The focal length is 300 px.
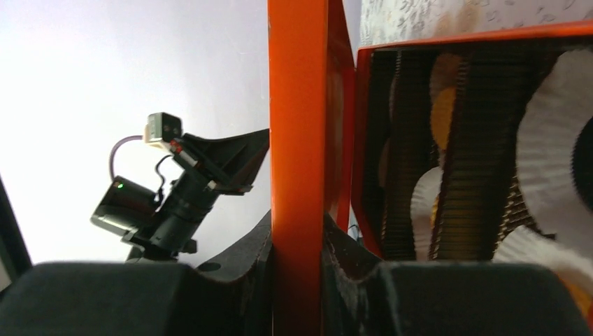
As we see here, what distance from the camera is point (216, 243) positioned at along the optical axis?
0.82 metres

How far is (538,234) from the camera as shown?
0.533 feet

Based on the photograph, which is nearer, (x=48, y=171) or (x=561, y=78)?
(x=561, y=78)

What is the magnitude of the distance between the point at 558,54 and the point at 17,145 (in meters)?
1.00

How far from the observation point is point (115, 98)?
0.69 meters

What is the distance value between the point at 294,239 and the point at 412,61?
218mm

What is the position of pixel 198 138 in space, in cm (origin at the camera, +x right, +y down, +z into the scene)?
(-13.0, -4.3, 38.9)

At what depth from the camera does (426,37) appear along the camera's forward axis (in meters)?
0.30

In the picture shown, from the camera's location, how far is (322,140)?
9.0 centimetres

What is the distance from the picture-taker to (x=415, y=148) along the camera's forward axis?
281mm

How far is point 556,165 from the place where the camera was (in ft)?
0.50

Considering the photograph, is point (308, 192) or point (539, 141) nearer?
point (308, 192)

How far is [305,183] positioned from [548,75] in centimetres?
15.2

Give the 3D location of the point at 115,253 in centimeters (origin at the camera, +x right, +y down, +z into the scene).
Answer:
(-51.6, 22.9, 84.2)

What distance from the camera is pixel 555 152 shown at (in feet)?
0.50

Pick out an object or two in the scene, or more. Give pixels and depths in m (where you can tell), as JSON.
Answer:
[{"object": "lid", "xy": [296, 105], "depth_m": 0.088}, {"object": "box", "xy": [455, 40]}]

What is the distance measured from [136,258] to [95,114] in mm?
468

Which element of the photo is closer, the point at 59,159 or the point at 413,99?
the point at 413,99
